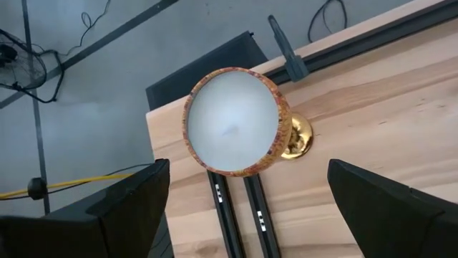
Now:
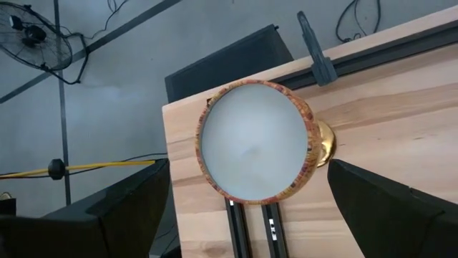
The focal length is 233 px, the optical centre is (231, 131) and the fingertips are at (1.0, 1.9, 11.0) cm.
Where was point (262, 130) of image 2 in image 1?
[240, 111]
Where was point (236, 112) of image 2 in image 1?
[217, 98]
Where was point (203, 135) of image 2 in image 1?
[189, 120]
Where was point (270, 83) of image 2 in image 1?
[243, 69]
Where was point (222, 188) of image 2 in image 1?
[208, 165]
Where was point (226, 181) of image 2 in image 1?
[212, 159]
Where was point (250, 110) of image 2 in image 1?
[229, 94]
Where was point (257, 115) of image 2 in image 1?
[235, 98]
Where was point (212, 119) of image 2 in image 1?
[196, 105]
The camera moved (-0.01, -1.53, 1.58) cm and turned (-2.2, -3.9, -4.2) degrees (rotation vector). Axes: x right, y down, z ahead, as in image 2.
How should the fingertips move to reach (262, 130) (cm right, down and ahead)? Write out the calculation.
In image 1: (240, 111)
Lens distortion: small
With the camera's turn undone = (240, 111) rotated by (2.2, 3.9, 4.2) degrees = (258, 103)
Disparity in y = 103 - 130 = -27 px
Pixels from centre = 103 - 131 = -28 px
Depth = (focal length * move down - pixels from centre * move ahead) / disparity = (233 * (-1.53) - (-28) * 1.58) / (-27) = (-356.49 - (-44.24)) / (-27) = -312.25 / (-27) = 11.6 cm
Right of the camera = (x - centre x) * depth / focal length = (262 - 231) * 11.6 / 233 = 1.5 cm
Down from the camera = (y - centre y) * depth / focal length = (130 - 131) * 11.6 / 233 = 0.0 cm
Offset = (right, down, depth) - fingertips = (1.5, 0.0, 11.6) - (1.0, 1.9, 11.0) = (0.5, -1.9, 0.6) cm
Between the fingers? maybe
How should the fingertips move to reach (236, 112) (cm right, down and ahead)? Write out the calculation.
In image 1: (217, 98)
Lens distortion: small
With the camera's turn undone = (217, 98) rotated by (2.2, 3.9, 4.2) degrees = (236, 89)
Disparity in y = 89 - 112 = -23 px
Pixels from centre = 89 - 131 = -42 px
Depth = (focal length * move down - pixels from centre * move ahead) / disparity = (233 * (-1.53) - (-42) * 1.58) / (-23) = (-356.49 - (-66.36)) / (-23) = -290.13 / (-23) = 12.6 cm
Right of the camera = (x - centre x) * depth / focal length = (236 - 231) * 12.6 / 233 = 0.3 cm
Down from the camera = (y - centre y) * depth / focal length = (112 - 131) * 12.6 / 233 = -1.0 cm
Offset = (right, down, depth) - fingertips = (0.3, -1.0, 12.6) - (1.0, 1.9, 11.0) = (-0.7, -2.9, 1.6) cm
Between the fingers? no
